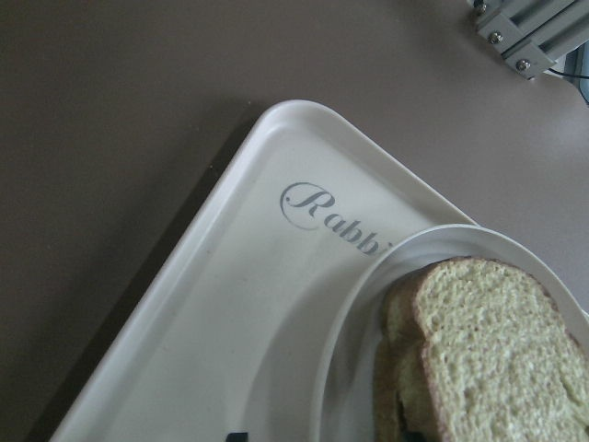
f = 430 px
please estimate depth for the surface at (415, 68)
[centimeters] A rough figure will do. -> 29 cm
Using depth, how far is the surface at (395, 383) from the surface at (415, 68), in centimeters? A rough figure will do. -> 21 cm
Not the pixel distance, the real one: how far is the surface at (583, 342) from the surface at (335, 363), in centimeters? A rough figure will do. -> 20 cm
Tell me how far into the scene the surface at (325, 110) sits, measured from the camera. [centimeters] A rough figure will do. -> 22 cm
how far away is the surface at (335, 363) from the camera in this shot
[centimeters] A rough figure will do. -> 19 cm
